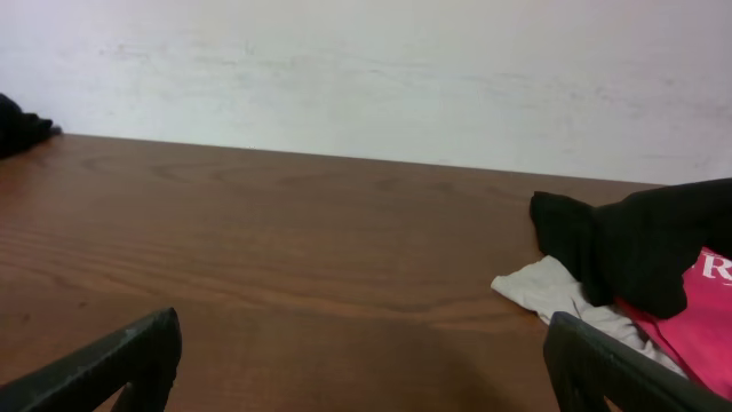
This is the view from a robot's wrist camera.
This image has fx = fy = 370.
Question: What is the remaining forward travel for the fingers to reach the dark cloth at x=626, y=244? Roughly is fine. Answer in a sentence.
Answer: I'd say 202 millimeters.

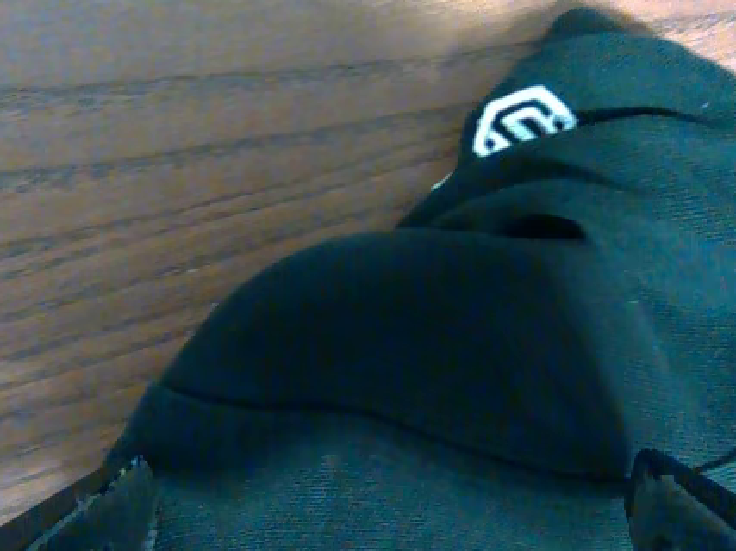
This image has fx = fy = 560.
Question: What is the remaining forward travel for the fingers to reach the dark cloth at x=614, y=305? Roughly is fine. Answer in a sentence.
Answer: I'd say 36 millimeters.

